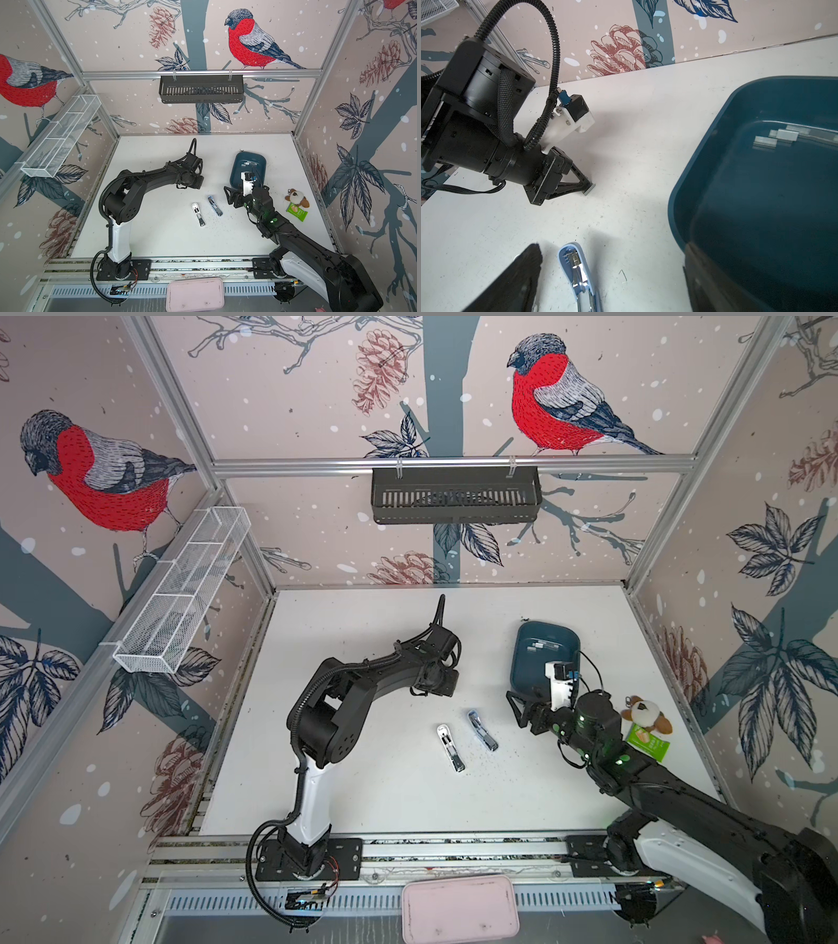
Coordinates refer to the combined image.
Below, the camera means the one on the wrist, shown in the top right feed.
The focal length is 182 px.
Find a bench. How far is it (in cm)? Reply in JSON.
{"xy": [634, 129], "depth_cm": 37.3}
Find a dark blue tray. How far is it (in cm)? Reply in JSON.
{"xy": [718, 162], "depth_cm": 24.8}
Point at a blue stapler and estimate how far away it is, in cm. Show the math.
Pixel: (575, 271)
Edges: (569, 283), (590, 275)
Apparent size = √((590 − 569)² + (283 − 275)²) = 22 px
Real size ≈ 2.7 cm
Depth = focal length × real size ÷ apparent size = 182 × 2.7 ÷ 22 = 22.3 cm
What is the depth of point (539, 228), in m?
0.307
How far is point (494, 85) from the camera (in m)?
0.171
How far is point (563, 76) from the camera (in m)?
0.734
